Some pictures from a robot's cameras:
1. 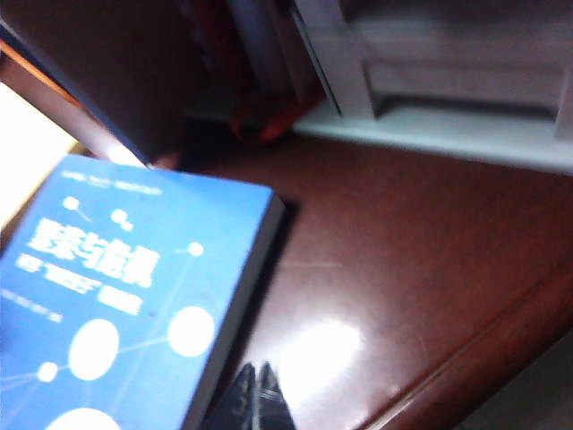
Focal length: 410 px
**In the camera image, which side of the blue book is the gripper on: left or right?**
Right.

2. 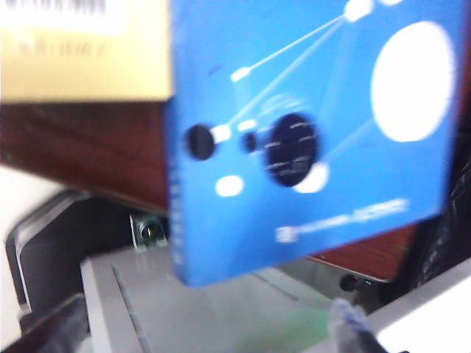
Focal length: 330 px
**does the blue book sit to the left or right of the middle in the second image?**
Right.

